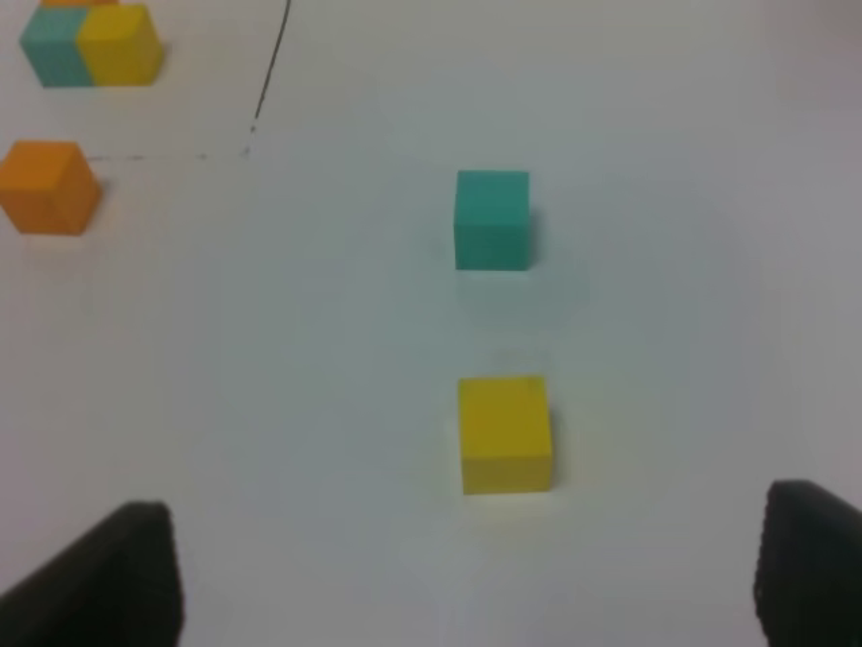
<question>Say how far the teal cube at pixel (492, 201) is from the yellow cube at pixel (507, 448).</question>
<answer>Roughly 5.9 in</answer>
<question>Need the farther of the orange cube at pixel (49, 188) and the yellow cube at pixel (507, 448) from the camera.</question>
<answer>The orange cube</answer>
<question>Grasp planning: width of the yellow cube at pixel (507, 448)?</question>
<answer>Roughly 1.5 in</answer>
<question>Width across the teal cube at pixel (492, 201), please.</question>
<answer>Roughly 1.6 in</answer>
